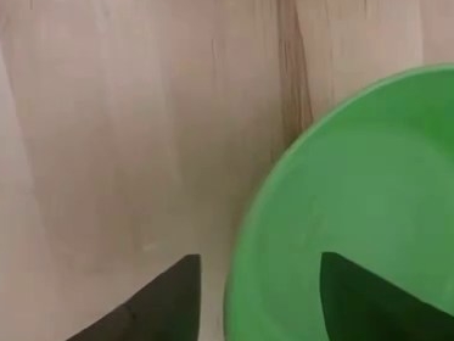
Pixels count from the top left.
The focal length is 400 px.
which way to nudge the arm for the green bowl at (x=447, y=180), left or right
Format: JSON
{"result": "right"}

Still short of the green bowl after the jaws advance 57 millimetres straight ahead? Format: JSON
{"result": false}

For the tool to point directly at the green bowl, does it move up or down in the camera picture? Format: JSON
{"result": "up"}

